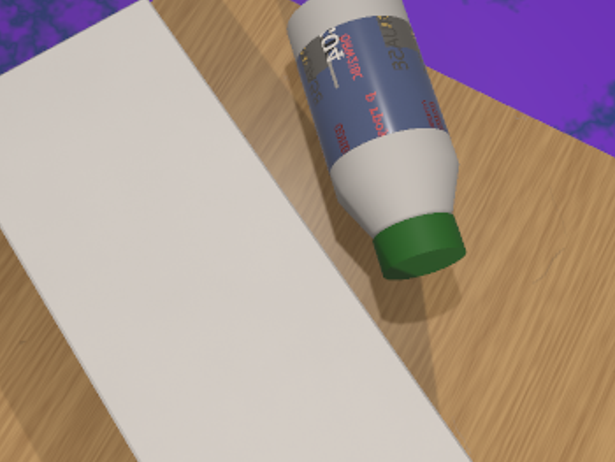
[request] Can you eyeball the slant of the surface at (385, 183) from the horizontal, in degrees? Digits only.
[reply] 35
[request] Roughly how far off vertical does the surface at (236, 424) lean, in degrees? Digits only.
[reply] 90
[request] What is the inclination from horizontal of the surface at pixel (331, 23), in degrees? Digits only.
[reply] 27
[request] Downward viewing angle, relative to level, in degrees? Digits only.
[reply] 70
